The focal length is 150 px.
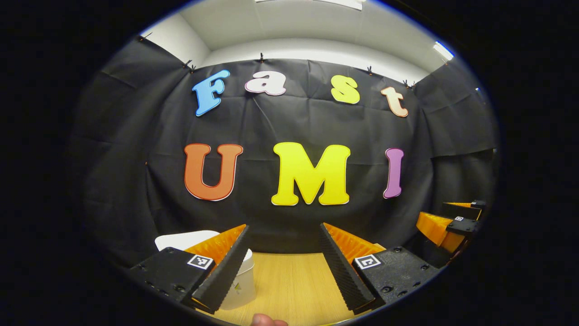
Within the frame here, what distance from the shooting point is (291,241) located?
59.9cm

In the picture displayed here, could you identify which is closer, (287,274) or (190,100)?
(287,274)

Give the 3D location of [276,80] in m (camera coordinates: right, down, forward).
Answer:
(-0.072, -0.567, 0.696)

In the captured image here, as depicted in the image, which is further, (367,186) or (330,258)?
(367,186)

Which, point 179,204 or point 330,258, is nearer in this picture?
point 330,258

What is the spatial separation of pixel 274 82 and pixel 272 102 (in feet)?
0.594

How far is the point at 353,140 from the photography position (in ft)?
2.119

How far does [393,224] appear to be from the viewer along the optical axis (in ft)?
1.975

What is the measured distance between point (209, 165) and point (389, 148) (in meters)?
0.899

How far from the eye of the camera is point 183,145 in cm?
59.4

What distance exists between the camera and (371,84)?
0.724 m

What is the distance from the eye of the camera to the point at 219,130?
0.625 metres

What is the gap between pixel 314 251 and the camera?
0.618m

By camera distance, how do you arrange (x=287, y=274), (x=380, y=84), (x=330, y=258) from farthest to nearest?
(x=380, y=84) > (x=287, y=274) > (x=330, y=258)

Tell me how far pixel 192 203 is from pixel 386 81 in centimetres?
152.9

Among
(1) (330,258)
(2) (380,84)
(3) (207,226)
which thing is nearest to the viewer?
(1) (330,258)

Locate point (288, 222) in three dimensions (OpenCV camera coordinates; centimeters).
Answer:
(0.1, 27.1, 59.2)

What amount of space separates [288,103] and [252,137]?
0.879 feet

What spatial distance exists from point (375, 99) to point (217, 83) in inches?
38.62

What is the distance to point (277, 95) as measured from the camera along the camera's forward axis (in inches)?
26.63

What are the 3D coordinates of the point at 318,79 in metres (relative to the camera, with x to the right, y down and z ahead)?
(0.179, -0.593, 0.707)

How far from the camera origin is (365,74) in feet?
2.408
